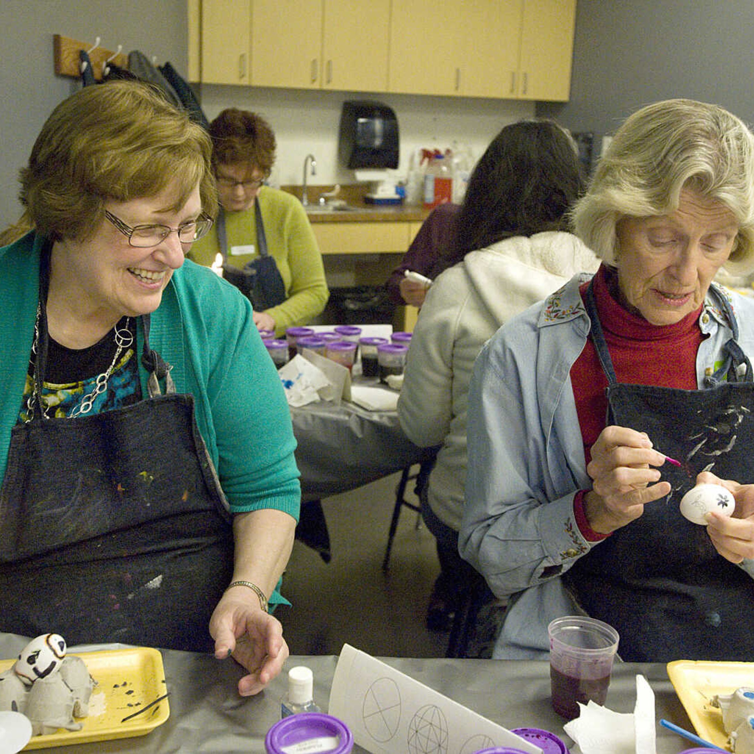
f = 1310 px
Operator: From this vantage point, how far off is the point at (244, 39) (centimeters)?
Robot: 530.5 centimeters
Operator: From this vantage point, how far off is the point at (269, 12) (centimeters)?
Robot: 531.9 centimeters
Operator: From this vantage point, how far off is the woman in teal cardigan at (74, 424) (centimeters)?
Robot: 170.0 centimeters
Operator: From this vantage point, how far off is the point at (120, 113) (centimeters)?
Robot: 168.4 centimeters
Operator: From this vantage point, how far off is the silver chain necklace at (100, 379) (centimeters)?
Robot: 176.9 centimeters
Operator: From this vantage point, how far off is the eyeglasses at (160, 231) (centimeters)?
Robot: 171.1 centimeters
